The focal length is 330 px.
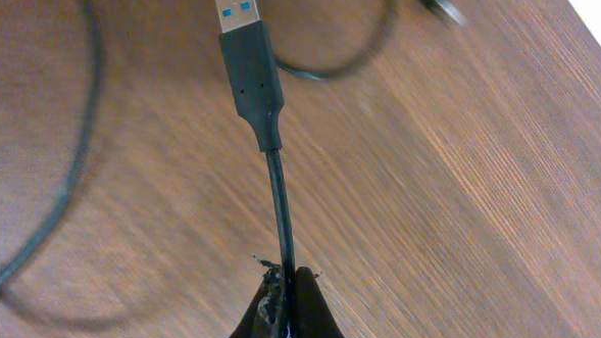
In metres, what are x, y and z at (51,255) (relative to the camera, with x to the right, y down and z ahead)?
(-0.112, 0.039, 0.147)

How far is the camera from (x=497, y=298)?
196mm

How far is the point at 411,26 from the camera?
19.2 cm

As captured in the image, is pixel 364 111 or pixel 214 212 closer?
pixel 214 212

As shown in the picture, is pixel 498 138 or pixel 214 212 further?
pixel 498 138

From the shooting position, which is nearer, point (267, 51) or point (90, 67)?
point (267, 51)

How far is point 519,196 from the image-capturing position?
0.203 meters

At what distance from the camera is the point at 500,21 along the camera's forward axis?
0.679 ft

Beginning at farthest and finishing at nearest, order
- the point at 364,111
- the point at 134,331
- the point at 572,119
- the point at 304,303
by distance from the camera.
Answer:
1. the point at 572,119
2. the point at 364,111
3. the point at 134,331
4. the point at 304,303

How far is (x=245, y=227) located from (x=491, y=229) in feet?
0.475

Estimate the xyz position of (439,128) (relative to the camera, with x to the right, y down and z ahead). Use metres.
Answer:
(0.081, -0.024, 0.193)

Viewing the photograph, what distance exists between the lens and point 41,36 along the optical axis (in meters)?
0.150

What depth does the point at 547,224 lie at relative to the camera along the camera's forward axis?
8.15 inches

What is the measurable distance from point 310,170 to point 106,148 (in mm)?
99

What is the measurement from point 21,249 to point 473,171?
0.772 ft

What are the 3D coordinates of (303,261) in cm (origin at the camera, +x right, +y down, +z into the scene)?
(0.2, 4.8, 17.1)

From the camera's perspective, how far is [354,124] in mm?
182

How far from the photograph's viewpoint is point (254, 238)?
167mm

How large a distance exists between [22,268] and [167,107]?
0.096 meters

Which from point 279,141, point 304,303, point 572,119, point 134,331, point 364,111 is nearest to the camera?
point 304,303

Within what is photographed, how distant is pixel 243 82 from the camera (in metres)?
0.091

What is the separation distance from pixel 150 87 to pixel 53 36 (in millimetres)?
48

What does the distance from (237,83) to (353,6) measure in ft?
0.409
